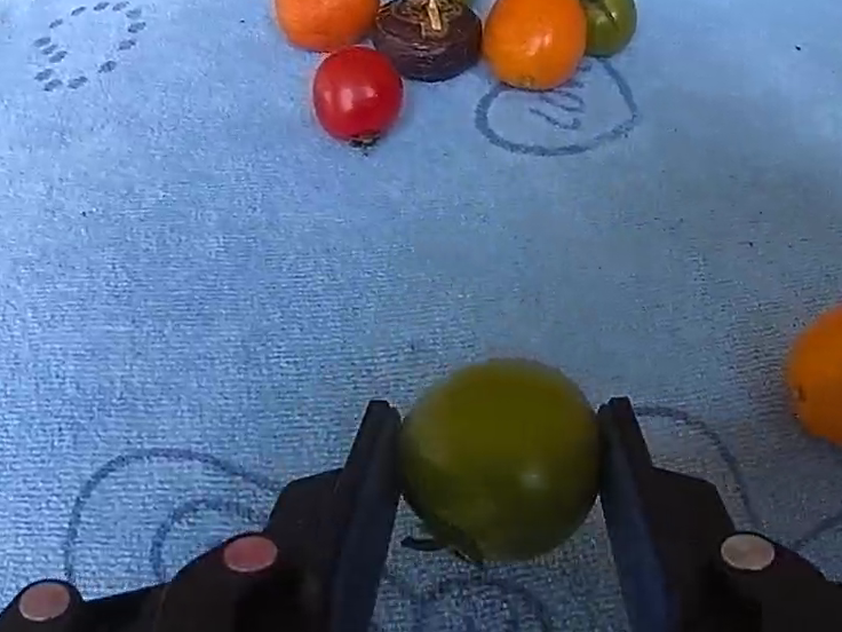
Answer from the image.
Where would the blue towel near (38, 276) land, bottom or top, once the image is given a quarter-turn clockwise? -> Top
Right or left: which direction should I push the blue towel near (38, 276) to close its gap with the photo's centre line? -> Right
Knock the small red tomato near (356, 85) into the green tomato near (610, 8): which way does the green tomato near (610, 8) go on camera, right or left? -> Right
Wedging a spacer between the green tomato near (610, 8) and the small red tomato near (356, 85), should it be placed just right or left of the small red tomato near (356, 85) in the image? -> Right
